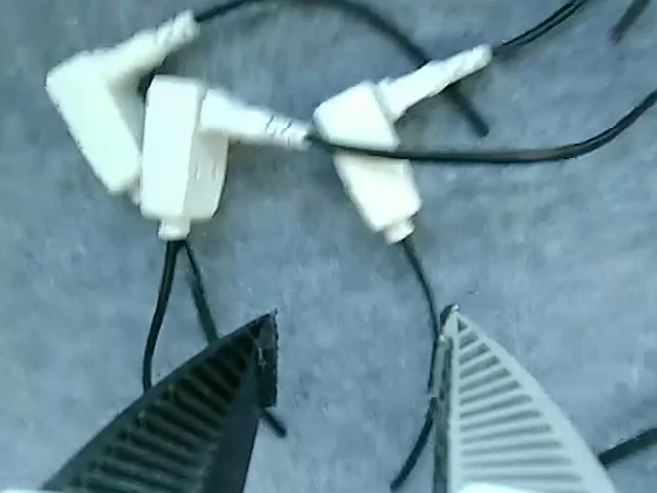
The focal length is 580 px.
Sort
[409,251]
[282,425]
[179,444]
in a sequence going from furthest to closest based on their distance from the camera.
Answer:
[282,425]
[409,251]
[179,444]

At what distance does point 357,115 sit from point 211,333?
0.110 metres

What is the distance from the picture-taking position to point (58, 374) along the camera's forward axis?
28.6 cm

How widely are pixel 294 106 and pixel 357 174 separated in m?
0.045

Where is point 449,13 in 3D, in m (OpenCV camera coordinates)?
(0.042, -0.081, 0.209)

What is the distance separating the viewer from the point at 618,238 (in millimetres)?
221

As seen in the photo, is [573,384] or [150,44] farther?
[573,384]

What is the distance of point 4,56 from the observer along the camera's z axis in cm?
24.2

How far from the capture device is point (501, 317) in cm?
23.8

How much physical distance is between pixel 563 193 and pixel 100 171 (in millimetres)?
174

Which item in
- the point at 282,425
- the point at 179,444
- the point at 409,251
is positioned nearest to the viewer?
the point at 179,444

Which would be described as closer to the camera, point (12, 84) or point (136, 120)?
point (136, 120)

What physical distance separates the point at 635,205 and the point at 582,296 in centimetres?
3.9

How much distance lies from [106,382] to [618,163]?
0.796 feet

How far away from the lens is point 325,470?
274 millimetres

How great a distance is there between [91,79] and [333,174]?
3.79 inches

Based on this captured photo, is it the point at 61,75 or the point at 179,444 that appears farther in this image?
the point at 61,75

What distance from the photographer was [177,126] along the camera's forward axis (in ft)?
0.678

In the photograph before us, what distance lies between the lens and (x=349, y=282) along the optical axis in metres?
0.246

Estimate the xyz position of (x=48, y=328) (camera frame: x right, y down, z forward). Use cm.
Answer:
(-13.6, 4.0, 27.9)

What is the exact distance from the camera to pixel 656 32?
0.657 ft

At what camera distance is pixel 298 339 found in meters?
0.258

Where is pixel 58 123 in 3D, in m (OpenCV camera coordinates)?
(-0.116, -0.053, 0.248)
